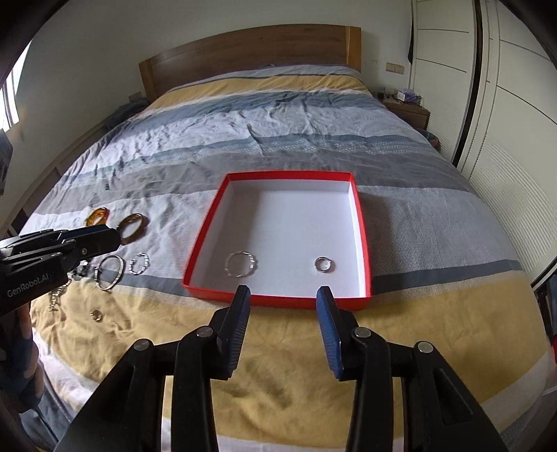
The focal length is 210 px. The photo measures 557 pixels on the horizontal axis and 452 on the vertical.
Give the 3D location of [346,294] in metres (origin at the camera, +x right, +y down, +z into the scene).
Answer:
(0.073, 0.067, 0.236)

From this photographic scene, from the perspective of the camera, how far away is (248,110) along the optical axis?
2.461 ft

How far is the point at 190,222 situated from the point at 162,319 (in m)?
0.17

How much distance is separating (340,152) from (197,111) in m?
0.81

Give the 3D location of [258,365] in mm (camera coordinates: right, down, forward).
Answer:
(-24, 125, 181)

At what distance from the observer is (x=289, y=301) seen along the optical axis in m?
0.21

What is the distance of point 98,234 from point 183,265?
6.38 inches

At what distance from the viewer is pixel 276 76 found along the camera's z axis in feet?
3.52

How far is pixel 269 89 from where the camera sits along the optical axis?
1.02 metres

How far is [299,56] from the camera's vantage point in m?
1.19

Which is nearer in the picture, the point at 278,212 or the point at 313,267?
the point at 313,267

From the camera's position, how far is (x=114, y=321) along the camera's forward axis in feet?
0.72

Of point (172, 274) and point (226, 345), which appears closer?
point (226, 345)

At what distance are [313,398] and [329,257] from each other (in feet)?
0.56

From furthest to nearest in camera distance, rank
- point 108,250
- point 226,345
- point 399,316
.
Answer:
point 399,316 > point 108,250 > point 226,345

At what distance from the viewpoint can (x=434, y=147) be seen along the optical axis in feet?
3.74

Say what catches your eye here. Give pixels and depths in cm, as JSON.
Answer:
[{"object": "red box", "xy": [362, 243], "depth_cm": 24.5}]

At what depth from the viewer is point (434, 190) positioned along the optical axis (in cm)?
34.4
